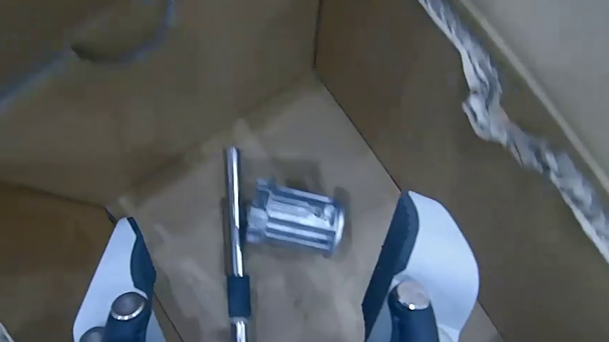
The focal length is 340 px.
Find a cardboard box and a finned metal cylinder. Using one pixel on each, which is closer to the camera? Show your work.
Cardboard box: pixel (124, 4), depth ≈ 14.5 cm
Finned metal cylinder: pixel (284, 216), depth ≈ 24.5 cm
Compare the depths: 14.5 < 24.5
Closer to the camera: cardboard box
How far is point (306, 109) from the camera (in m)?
0.298
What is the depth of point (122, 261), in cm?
9.9
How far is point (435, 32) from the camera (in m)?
0.151
